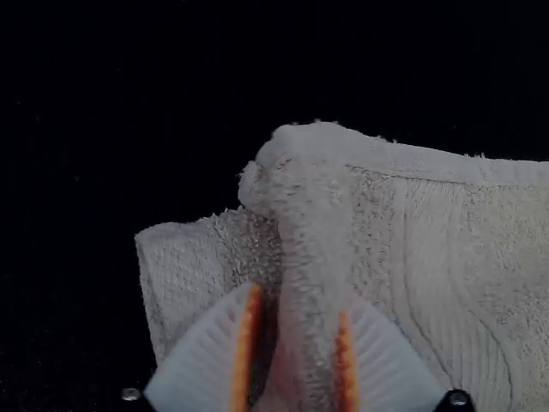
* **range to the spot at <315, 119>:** 16.0 centimetres
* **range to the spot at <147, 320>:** 11.7 centimetres
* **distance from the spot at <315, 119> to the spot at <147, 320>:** 8.7 centimetres
